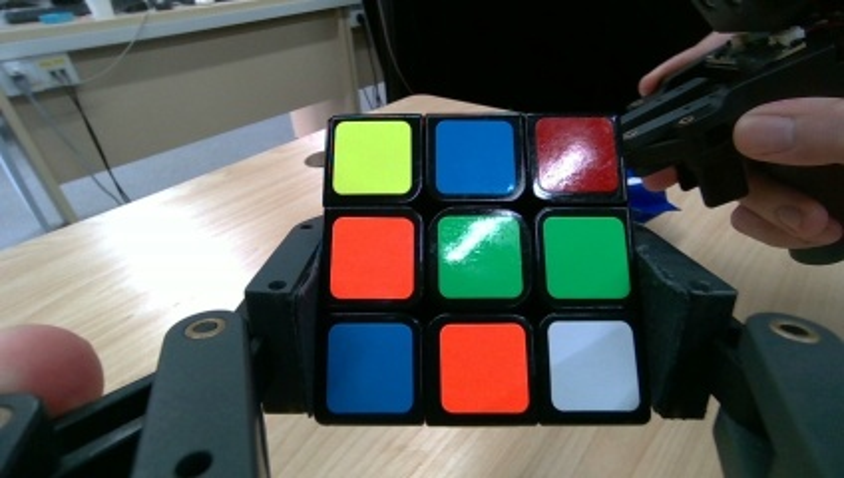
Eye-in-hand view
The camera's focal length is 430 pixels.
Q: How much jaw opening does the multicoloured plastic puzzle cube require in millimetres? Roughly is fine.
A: ~62mm
